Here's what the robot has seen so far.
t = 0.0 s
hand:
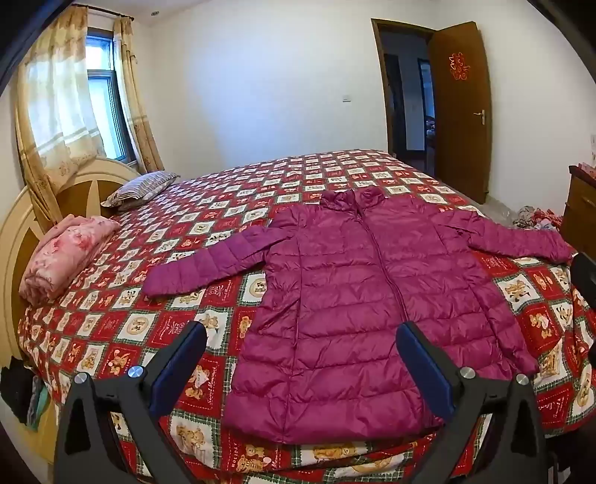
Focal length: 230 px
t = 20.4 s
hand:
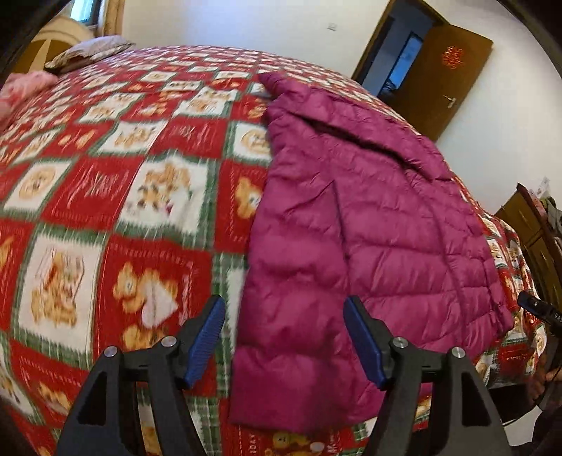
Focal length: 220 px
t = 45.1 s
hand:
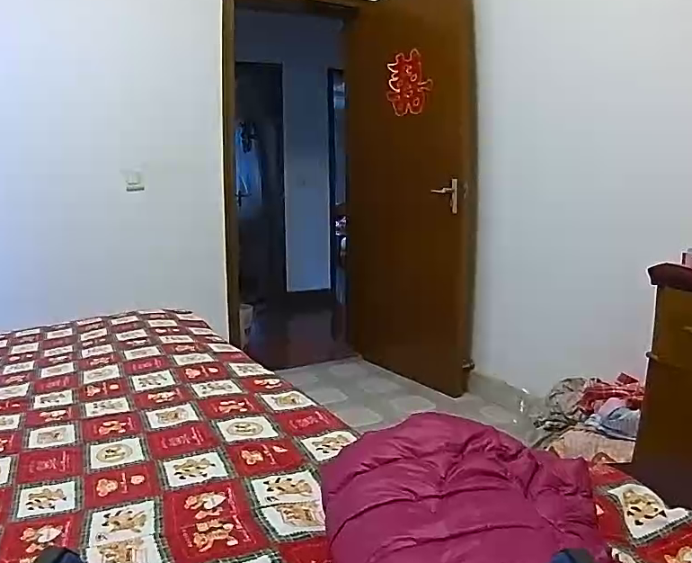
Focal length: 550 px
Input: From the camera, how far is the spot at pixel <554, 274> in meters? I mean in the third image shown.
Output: 2.085m
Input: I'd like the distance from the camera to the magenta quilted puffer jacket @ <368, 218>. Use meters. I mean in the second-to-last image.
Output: 0.183m
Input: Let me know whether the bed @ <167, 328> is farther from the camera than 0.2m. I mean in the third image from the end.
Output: Yes
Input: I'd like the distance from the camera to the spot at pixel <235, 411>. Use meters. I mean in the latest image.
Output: 0.821m
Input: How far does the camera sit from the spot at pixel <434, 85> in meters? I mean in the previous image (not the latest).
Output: 1.503m
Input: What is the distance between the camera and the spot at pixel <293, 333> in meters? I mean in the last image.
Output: 3.784m
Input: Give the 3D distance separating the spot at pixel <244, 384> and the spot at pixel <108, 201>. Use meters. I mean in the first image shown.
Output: 1.665m
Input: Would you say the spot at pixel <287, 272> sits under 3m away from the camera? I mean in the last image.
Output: No
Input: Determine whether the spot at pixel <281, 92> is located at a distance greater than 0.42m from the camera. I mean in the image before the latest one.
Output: No
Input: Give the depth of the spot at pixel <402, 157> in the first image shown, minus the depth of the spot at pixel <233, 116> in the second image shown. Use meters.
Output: 3.290m
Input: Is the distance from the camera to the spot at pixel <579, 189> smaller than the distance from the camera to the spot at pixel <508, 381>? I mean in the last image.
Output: Yes
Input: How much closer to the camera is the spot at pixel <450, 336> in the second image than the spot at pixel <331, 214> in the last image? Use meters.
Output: 4.623m
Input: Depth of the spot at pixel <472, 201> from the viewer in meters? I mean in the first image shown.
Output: 1.915m
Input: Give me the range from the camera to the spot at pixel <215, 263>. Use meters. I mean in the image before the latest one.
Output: 0.139m
